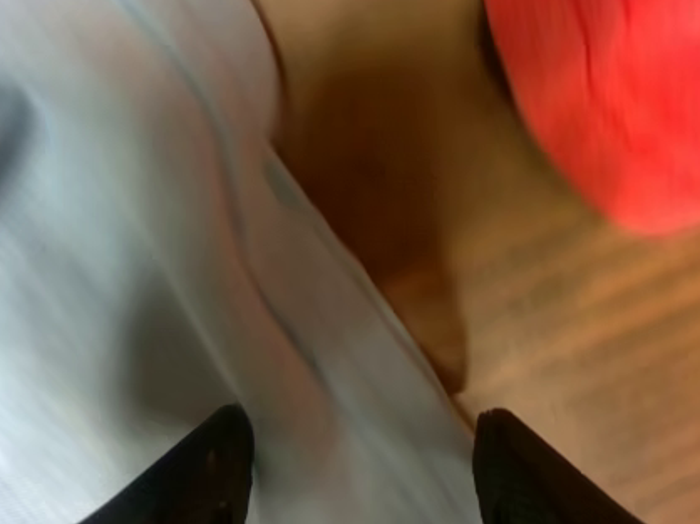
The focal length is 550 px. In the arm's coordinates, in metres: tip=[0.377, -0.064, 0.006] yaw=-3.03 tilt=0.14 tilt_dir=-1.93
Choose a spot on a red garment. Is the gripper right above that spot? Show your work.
Red garment: at (699, 49)
Going straight down, the gripper lands at: (357, 402)
Gap right in the picture ≈ 0.053 m
Gap up in the picture ≈ 0.066 m
Picture right, in the arm's axes = (cos(yaw), sin(yaw)) = (cos(-3.03), sin(-3.03)) = (-0.994, -0.111)
Picture up, in the arm's axes = (-sin(yaw), cos(yaw)) = (0.111, -0.994)
Move = gap right · picture right + gap up · picture up = 0.053 · (-0.994, -0.111) + 0.066 · (0.111, -0.994) = (-0.045, -0.071) m
New position = tip + move = (0.377, -0.064) + (-0.045, -0.071) = (0.332, -0.135) m
Length of the move = √((-0.045)² + (-0.071)²) = 0.084 m
Lined up (within 0.02 m)? 0.084 ≥ 0.02, so no
